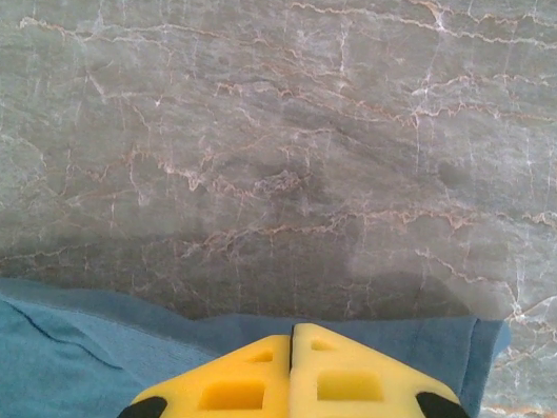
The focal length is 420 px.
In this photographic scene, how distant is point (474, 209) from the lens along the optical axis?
7.57 inches

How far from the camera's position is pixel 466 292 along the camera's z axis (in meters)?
0.20

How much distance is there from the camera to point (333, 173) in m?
0.19

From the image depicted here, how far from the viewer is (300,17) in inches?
7.43

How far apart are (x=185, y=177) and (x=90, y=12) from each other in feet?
0.29

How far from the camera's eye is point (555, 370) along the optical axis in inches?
7.72

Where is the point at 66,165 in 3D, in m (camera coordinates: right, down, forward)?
(-0.100, -0.020, 0.196)

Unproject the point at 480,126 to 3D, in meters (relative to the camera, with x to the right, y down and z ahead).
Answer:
(0.095, -0.038, 0.190)

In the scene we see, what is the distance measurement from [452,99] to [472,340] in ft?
0.37

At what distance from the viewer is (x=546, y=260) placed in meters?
0.19

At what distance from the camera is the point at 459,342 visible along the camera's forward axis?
196mm

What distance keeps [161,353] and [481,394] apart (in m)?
0.15

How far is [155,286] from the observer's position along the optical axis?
0.20m

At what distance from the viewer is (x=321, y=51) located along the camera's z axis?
0.622ft

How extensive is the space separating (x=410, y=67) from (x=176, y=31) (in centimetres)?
11.1

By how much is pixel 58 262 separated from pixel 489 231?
205mm

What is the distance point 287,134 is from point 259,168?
0.069ft

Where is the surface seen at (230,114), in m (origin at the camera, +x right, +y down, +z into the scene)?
(-0.023, -0.044, 0.193)
